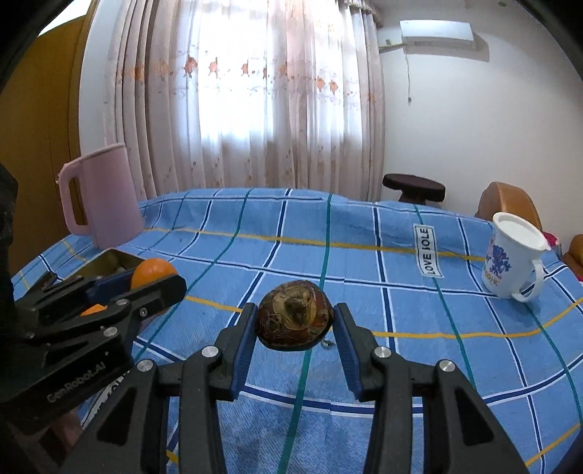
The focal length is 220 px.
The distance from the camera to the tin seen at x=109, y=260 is 26 centimeters.
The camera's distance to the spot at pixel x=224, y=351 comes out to 8 centimeters.
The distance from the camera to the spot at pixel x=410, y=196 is 170 centimeters.
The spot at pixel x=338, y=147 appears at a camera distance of 169 centimeters.
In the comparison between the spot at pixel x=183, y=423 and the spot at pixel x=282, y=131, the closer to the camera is the spot at pixel x=183, y=423.
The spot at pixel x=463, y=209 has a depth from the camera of 179 centimeters.
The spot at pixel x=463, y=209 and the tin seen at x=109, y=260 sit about 259 centimeters from each other.
